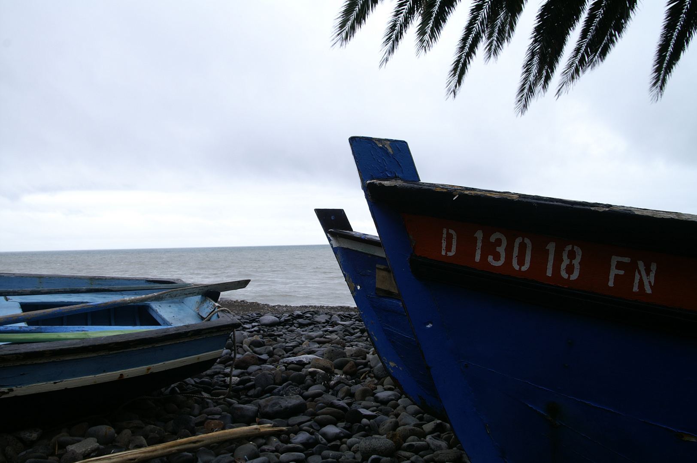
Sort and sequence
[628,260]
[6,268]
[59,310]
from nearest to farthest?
1. [628,260]
2. [59,310]
3. [6,268]

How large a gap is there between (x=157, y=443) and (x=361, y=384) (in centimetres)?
179

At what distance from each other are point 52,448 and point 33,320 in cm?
124

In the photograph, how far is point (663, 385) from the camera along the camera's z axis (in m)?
1.36

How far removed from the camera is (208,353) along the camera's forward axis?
116 inches

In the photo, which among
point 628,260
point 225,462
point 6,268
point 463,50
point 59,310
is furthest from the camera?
point 6,268

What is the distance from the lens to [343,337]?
581 centimetres

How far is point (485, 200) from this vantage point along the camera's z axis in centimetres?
147

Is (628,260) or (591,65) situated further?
(591,65)

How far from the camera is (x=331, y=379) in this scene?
381 centimetres

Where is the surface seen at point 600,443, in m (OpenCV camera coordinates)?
(0.93, 0.79, 1.53)

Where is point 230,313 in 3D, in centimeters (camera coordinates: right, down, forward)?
(-96, 67, 336)

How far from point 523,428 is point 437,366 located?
16.0 inches

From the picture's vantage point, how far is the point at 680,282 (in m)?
1.28

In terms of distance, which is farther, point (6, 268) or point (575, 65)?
point (6, 268)

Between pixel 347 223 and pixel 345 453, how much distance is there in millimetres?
1721

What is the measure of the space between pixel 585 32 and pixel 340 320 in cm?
601

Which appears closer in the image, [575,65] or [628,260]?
[628,260]

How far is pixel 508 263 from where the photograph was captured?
157 cm

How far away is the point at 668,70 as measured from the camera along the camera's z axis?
6.57 m

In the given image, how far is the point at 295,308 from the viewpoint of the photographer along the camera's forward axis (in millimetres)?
10133

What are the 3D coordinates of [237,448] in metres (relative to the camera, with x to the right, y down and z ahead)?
(-0.68, 1.33, 2.52)

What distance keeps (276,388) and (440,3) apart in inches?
223
